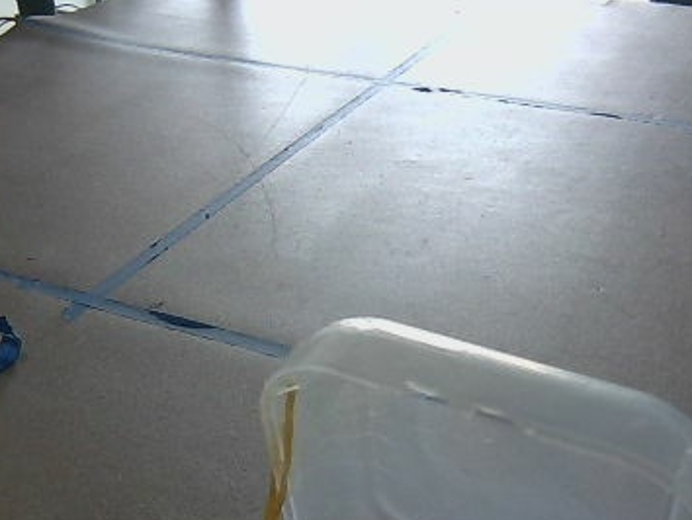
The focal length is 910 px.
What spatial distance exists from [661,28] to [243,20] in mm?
442

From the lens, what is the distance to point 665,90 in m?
0.788

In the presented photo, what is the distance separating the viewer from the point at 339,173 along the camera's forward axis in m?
0.628

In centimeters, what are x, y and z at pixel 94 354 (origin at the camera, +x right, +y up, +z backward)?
(-12.0, -4.5, -43.4)

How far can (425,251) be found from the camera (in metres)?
0.527

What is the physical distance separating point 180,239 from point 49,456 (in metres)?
0.198

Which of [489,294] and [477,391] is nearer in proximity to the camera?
[477,391]

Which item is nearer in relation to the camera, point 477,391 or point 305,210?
point 477,391

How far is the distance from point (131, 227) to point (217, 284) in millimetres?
91

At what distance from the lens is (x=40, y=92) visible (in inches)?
30.68

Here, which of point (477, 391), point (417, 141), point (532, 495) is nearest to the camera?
point (477, 391)

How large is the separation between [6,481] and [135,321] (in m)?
0.123

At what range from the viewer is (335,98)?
0.765 meters

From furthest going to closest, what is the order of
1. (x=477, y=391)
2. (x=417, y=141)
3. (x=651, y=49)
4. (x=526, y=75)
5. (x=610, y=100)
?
(x=651, y=49) → (x=526, y=75) → (x=610, y=100) → (x=417, y=141) → (x=477, y=391)

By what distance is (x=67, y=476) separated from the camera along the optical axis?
1.177 ft

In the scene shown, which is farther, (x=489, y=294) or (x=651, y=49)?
(x=651, y=49)

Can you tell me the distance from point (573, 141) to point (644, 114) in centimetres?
9.1

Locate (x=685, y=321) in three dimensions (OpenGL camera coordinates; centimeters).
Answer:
(17.3, -3.1, -46.2)

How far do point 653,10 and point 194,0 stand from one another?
1.711 feet

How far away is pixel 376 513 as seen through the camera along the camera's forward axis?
0.245 metres

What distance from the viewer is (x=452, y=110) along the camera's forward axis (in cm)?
74.2

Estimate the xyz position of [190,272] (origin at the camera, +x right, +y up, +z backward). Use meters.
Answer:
(-0.086, -0.007, -0.506)

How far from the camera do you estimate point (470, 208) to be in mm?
581
